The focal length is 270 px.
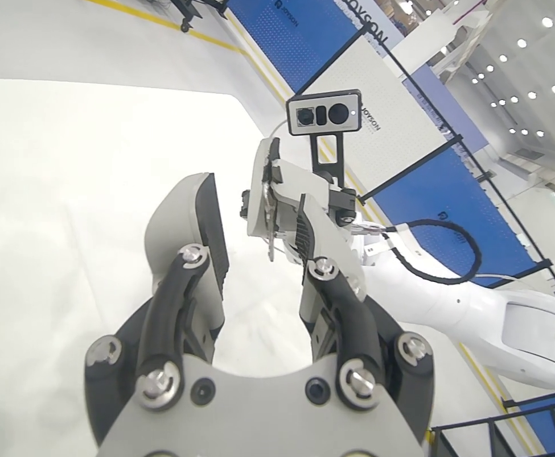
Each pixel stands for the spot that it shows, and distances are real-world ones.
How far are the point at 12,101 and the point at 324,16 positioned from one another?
3.21m

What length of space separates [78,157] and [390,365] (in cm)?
39.5

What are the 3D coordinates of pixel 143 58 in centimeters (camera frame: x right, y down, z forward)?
(-87.4, -110.4, 161.7)

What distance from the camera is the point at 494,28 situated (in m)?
4.19

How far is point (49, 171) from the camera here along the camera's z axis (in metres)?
0.29

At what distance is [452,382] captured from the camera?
259.2 centimetres

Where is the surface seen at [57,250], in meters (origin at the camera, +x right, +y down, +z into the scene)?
(-0.227, 0.024, 0.268)

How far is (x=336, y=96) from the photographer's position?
22.9 centimetres

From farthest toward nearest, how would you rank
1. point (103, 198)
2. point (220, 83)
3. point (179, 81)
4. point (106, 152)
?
point (220, 83), point (179, 81), point (106, 152), point (103, 198)

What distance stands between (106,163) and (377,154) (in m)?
2.98

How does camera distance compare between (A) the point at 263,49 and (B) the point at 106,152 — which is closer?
(B) the point at 106,152

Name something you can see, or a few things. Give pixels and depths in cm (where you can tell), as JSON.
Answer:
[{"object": "key", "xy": [270, 231]}, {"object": "blue panels", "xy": [306, 17], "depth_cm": 269.3}]

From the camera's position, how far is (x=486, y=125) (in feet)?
17.86

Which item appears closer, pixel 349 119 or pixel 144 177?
pixel 349 119

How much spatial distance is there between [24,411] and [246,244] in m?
0.33

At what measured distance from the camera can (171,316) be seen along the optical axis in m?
0.07

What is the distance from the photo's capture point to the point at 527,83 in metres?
4.55

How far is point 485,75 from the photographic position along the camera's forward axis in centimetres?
506.5
